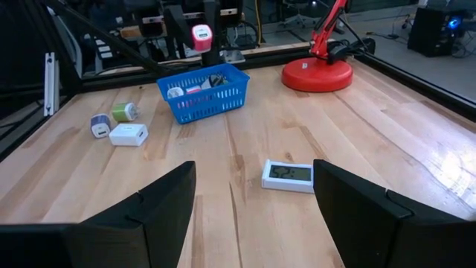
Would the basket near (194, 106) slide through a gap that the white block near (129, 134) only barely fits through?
No.
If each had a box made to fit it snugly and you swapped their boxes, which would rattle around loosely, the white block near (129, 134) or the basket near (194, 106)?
The white block.
